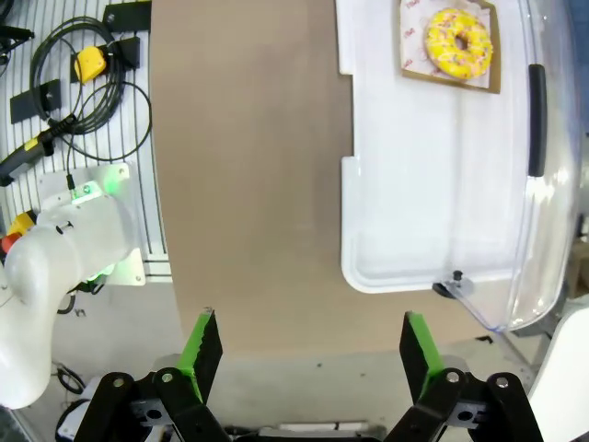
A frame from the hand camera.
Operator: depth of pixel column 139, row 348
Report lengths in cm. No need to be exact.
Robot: Its depth is about 152 cm.
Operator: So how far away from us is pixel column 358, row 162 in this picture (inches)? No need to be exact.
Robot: About 15 in from the camera.
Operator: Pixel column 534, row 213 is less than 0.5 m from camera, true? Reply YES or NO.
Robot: YES
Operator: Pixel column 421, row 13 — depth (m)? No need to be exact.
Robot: Looks like 0.34 m.
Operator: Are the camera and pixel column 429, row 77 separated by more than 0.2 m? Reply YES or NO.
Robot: YES
